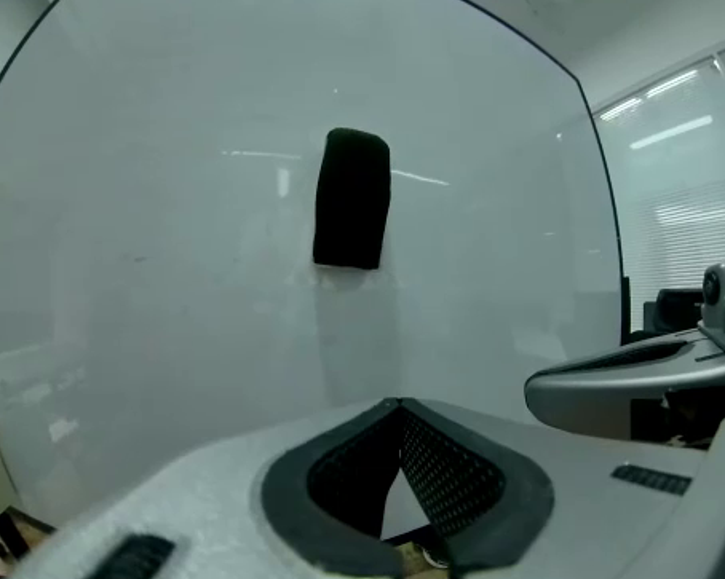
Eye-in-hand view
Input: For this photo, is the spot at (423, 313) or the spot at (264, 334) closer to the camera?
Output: spot at (264, 334)
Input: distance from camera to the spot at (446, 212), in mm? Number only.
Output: 227
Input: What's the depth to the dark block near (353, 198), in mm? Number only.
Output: 192
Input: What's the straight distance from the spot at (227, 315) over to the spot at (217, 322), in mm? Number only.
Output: 9
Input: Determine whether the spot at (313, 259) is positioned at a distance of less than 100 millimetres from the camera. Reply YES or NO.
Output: NO.
